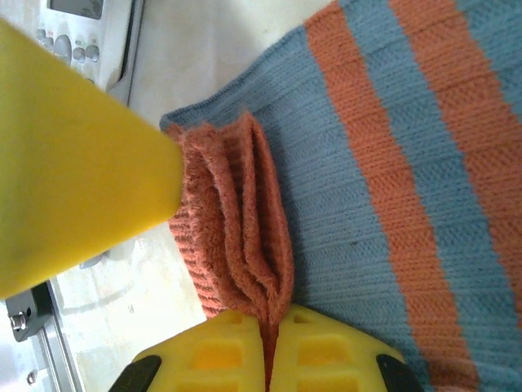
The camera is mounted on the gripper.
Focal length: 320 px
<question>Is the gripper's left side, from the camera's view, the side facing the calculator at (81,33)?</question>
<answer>yes</answer>
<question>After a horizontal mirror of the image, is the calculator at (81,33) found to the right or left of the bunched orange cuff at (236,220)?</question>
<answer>right</answer>
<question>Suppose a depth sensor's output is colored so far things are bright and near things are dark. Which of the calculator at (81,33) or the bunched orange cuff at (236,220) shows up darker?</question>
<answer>the bunched orange cuff</answer>
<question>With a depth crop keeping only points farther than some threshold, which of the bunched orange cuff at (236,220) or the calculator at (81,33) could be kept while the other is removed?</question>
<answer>the calculator</answer>
